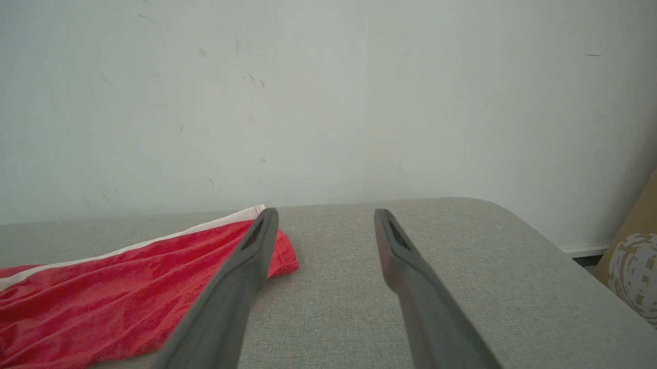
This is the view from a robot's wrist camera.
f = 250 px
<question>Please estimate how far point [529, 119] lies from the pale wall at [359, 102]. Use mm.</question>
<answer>405 mm</answer>
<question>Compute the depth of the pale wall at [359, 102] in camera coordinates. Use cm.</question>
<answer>52.4 cm</answer>
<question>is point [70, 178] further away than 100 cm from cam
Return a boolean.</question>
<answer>false</answer>
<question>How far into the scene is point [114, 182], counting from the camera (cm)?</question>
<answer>55.0 cm</answer>
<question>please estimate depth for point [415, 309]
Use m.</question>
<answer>0.070 m</answer>
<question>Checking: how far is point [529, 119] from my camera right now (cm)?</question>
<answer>57.4 cm</answer>
